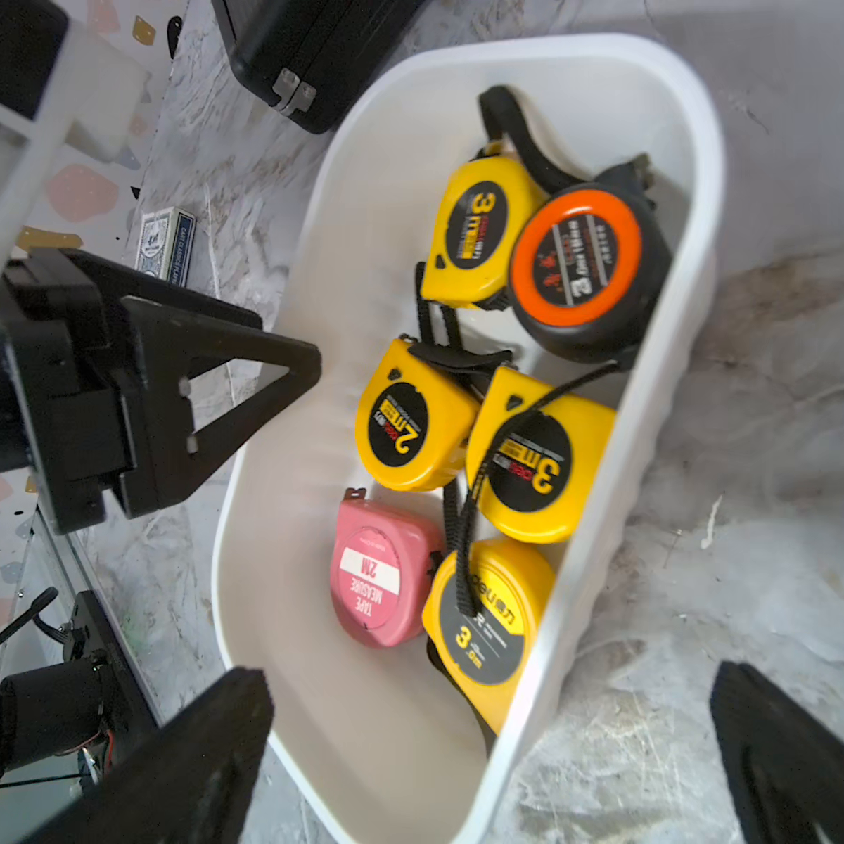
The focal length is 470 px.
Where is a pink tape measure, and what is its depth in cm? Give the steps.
Pixel: (387, 546)
Endpoints: (361, 642), (396, 509)
Span in the image = √((396 − 361)² + (642 − 509)²) = 138 px
True span ≈ 5.7 cm
Distance = focal length × true span / span in the image = 470 × 5.7 / 138 = 19.4 cm
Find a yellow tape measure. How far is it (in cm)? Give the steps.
Pixel: (416, 411)
Endpoints: (379, 482), (445, 375)
Span in the image = √((445 − 379)² + (482 − 375)²) = 126 px
True span ≈ 5.0 cm
Distance = focal length × true span / span in the image = 470 × 5.0 / 126 = 18.7 cm
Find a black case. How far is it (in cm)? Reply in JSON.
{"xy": [308, 50], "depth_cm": 26.1}
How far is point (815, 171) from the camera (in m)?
0.154
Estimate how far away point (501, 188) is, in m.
0.177
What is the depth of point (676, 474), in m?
0.169
